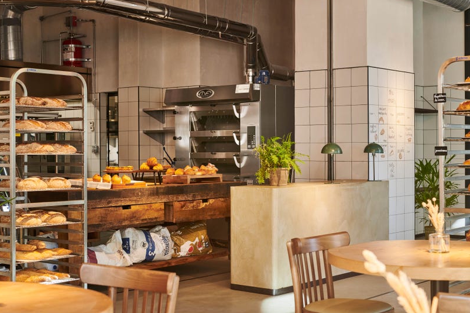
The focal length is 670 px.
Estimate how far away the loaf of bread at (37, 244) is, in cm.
505.9
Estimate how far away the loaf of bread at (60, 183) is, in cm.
493.0
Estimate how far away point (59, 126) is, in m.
4.965
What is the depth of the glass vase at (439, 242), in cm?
346.3
